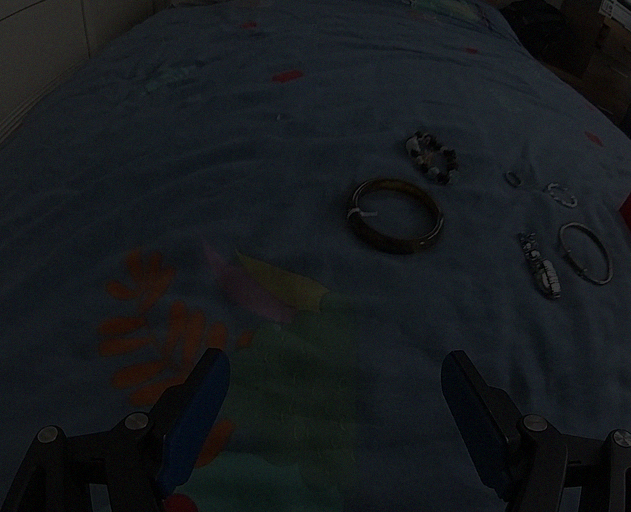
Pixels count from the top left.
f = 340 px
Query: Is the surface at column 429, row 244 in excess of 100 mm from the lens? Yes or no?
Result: Yes
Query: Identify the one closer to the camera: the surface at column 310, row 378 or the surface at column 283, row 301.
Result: The surface at column 310, row 378
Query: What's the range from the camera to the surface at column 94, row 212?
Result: 239 mm
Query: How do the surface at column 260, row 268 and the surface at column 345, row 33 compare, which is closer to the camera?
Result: The surface at column 260, row 268
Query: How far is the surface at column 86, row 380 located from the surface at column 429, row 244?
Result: 253 mm
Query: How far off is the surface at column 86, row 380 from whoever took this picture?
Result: 164 mm
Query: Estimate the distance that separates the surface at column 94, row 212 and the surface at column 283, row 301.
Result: 184 mm
